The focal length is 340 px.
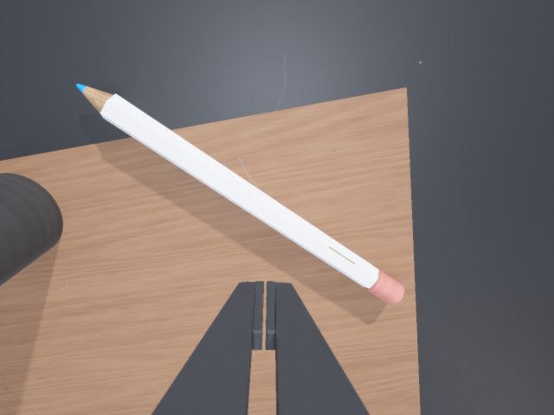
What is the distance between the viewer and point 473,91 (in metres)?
0.124

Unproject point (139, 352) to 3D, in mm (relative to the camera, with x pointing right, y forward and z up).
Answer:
(-66, 166, -70)

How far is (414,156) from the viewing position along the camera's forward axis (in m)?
0.132

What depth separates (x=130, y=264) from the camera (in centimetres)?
14.9

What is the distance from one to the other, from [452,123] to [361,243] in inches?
2.27

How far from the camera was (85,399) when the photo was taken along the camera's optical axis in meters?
0.177

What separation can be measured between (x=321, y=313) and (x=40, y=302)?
12.8cm

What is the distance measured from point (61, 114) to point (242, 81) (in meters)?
0.069

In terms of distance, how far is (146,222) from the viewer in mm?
142

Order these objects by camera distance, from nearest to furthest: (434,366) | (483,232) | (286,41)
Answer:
1. (286,41)
2. (483,232)
3. (434,366)

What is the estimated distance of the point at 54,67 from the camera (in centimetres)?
12.3

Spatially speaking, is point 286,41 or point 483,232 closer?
point 286,41

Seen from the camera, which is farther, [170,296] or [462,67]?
[170,296]

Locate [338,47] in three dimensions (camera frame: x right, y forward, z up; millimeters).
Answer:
(21, 119, 55)

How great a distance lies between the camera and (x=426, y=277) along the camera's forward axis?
0.151 meters

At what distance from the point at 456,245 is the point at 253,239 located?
3.39 inches

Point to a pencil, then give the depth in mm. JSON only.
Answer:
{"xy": [241, 193], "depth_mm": 127}

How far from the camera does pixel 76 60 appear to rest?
122 millimetres
